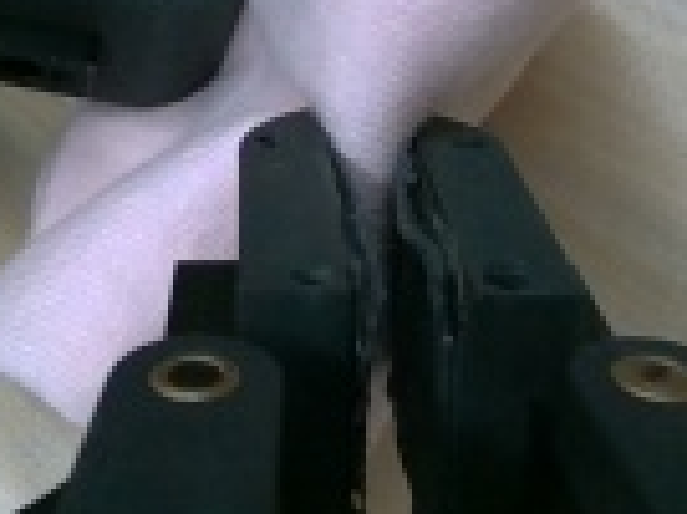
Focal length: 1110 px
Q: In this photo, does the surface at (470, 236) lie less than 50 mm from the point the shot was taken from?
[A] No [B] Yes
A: [A]
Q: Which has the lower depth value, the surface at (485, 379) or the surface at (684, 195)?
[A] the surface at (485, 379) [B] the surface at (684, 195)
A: [A]
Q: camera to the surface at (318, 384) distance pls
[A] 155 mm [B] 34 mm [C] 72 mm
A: [C]
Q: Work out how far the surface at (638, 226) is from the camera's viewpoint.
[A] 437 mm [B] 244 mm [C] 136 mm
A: [C]
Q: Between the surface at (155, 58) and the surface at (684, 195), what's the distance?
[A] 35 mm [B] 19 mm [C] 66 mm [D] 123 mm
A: [C]
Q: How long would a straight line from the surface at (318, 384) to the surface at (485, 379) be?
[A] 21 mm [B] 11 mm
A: [B]
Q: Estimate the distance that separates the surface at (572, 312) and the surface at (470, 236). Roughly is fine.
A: 9 mm
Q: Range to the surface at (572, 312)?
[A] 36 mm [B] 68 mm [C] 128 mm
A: [B]
